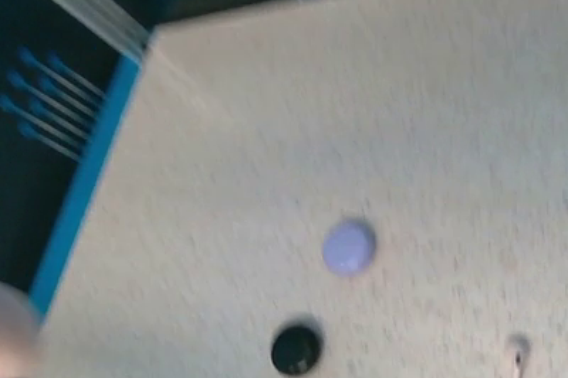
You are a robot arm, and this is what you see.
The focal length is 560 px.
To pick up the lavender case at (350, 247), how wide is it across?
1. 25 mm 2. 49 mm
2. 49 mm
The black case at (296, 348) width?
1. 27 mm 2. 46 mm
2. 46 mm
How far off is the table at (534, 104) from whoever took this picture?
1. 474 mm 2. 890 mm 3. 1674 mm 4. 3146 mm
1. 474 mm
